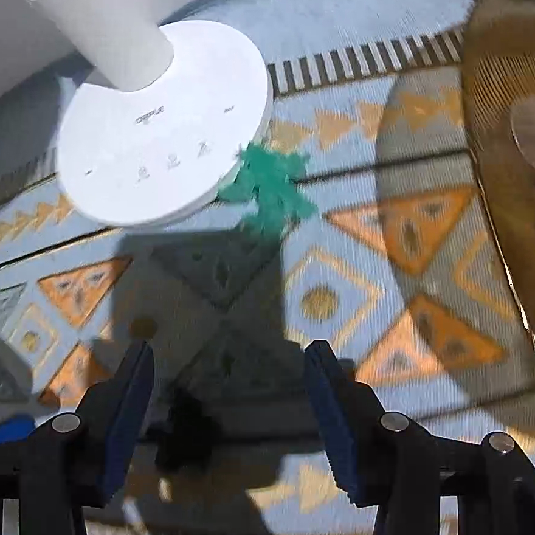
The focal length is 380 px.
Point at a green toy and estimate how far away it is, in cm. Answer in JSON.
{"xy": [267, 178], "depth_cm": 18.7}
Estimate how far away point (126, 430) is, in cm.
8.2
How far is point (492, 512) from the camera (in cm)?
4.4
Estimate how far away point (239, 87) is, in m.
0.205
